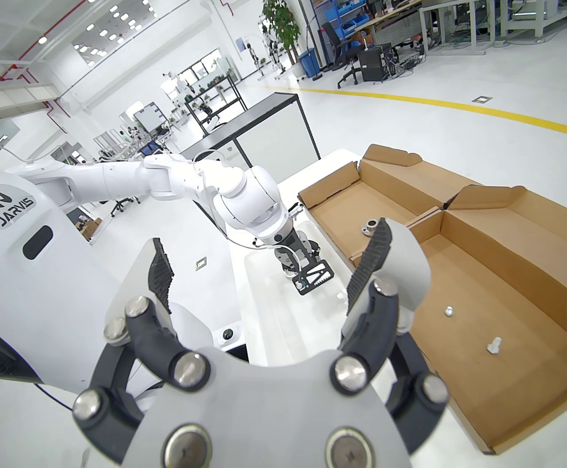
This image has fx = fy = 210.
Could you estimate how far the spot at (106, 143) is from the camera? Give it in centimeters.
It's roughly 507.5 centimeters from the lens.

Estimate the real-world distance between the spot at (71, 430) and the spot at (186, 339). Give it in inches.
The distance is about 73.7 inches.

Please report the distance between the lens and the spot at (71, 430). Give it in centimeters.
It's roughly 134.3 centimeters from the lens.

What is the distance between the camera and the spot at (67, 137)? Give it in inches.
It's 200.9 inches away.

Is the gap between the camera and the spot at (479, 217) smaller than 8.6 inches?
no

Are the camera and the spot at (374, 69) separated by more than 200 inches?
no

